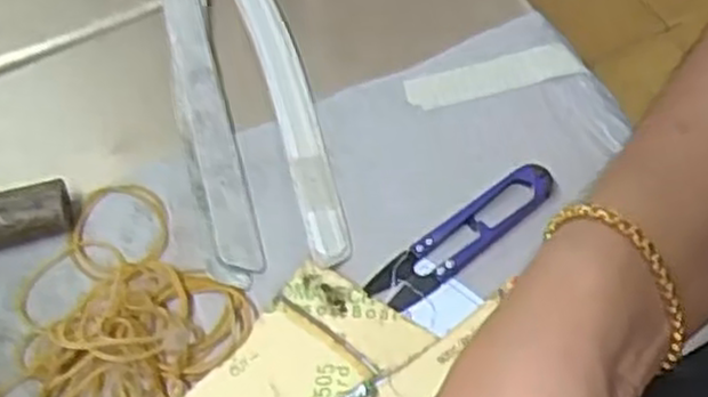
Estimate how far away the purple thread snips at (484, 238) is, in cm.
38.0
